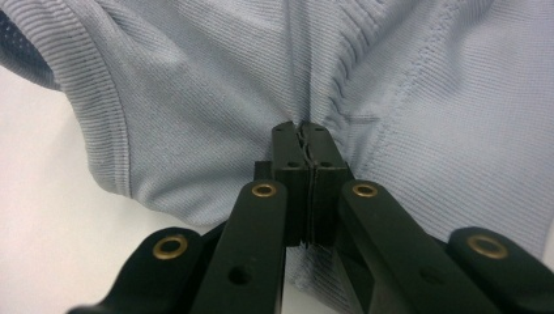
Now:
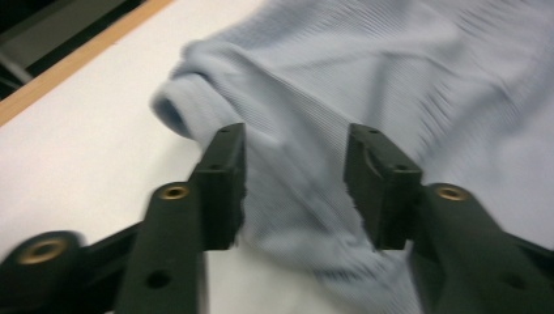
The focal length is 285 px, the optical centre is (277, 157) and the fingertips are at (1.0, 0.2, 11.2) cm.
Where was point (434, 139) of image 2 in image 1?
[364, 37]
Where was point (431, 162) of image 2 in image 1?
[366, 64]
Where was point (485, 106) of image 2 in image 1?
out of view
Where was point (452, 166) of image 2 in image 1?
[396, 72]
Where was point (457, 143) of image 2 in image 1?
[401, 38]
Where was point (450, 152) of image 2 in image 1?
[391, 51]
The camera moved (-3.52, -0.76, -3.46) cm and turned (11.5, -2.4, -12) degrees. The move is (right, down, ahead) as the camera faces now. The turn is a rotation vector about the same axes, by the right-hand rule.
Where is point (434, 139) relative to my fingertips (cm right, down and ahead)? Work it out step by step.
Same point in image 1: (364, 37)
Lens distortion: small
Corrected for the turn = (364, 37) rotated by (-11.5, 2.4, 12) degrees = (388, 119)
Shift in x = 388 - 434 = -46 px
Pixels from centre = 388 - 277 = 111 px
Depth = (focal length * move right - pixels from centre * move ahead) / shift = (285 * (-3.52) - 111 * (-3.46)) / (-46) = (-1003.2 - (-384.06)) / (-46) = -619.14 / (-46) = 13.5 cm
Right of the camera = (x - centre x) * depth / focal length = (434 - 277) * 13.5 / 285 = 7.4 cm
Down from the camera = (y - centre y) * depth / focal length = (139 - 157) * 13.5 / 285 = -0.9 cm
From the fingertips = (right, down, depth) - fingertips = (7.4, -0.9, 13.5) - (1.0, 0.2, 11.2) = (6.4, -1.1, 2.3) cm
Between the fingers? no
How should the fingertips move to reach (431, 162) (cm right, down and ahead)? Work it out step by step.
Same point in image 1: (366, 64)
Lens distortion: small
Corrected for the turn = (366, 64) rotated by (-11.5, 2.4, 12) degrees = (387, 144)
Shift in x = 387 - 431 = -44 px
Pixels from centre = 387 - 277 = 110 px
Depth = (focal length * move right - pixels from centre * move ahead) / shift = (285 * (-3.52) - 110 * (-3.46)) / (-44) = (-1003.2 - (-380.6)) / (-44) = -622.6 / (-44) = 14.2 cm
Right of the camera = (x - centre x) * depth / focal length = (431 - 277) * 14.2 / 285 = 7.7 cm
Down from the camera = (y - centre y) * depth / focal length = (162 - 157) * 14.2 / 285 = 0.2 cm
From the fingertips = (right, down, depth) - fingertips = (7.7, 0.2, 14.2) - (1.0, 0.2, 11.2) = (6.7, 0.0, 3.0) cm
Between the fingers? no
